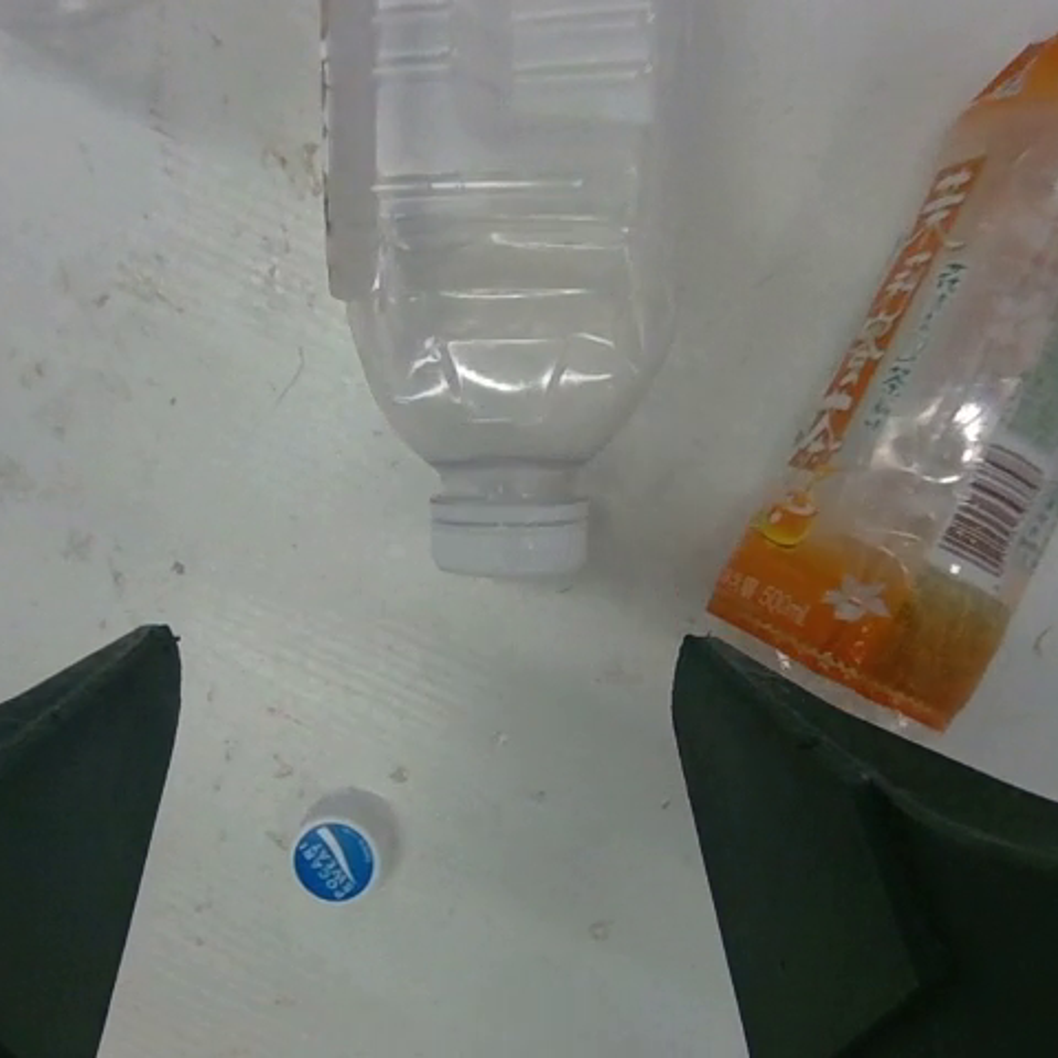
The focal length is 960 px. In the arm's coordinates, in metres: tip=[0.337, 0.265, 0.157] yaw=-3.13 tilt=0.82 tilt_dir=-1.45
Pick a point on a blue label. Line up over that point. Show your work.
Blue label: at (336, 865)
Going straight down, the gripper lands at: (488, 559)
Gap right in the picture: about -0.045 m
Gap up in the picture: about -0.091 m
Picture right, in the arm's axes = (cos(yaw), sin(yaw)) = (cos(-3.13), sin(-3.13)) = (-1.000, -0.012)
Picture up, in the arm's axes = (-sin(yaw), cos(yaw)) = (0.012, -1.000)
Move = gap right * picture right + gap up * picture up = -0.045 * (-1.000, -0.012) + (-0.091) * (0.012, -1.000) = (0.044, 0.092) m
Goal = tip + move = (0.337, 0.265) + (0.044, 0.092) = (0.381, 0.357) m
Distance to move = sqrt(0.044^2 + 0.092^2) = 0.102 m
Lined up before the move (within 0.02 m)? 0.102 >= 0.02, so no
